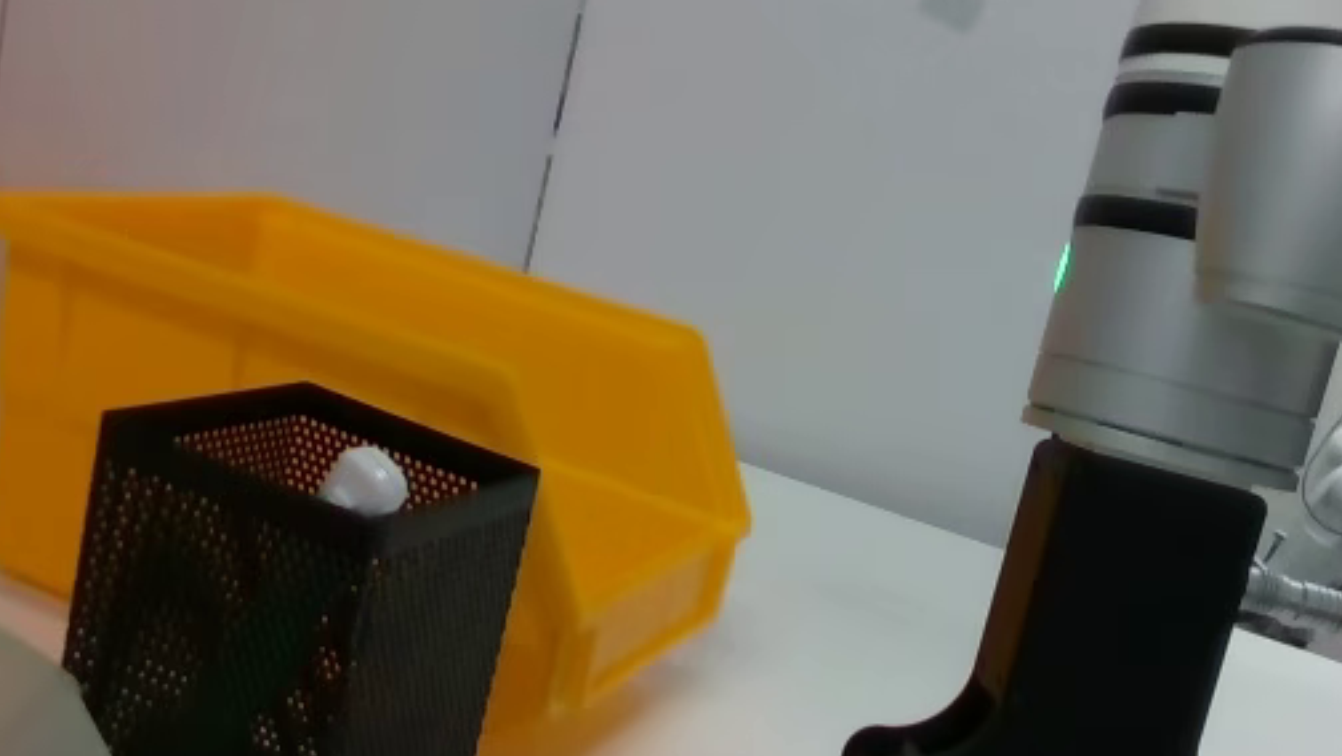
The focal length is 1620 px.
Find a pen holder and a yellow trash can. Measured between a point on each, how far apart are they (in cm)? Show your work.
Pen holder: pixel (296, 666), depth ≈ 33.8 cm
Yellow trash can: pixel (419, 384), depth ≈ 44.2 cm
Difference in the image plane ≈ 6.4 cm
Depth difference = 44.2 - 33.8 = 10.4 cm
Straight-line distance = √(difference in the image plane² + depth difference²) = √(6.4² + 10.4²) = 12.2 cm
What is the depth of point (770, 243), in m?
0.890
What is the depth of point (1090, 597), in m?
0.290
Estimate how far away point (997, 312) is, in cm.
86.3
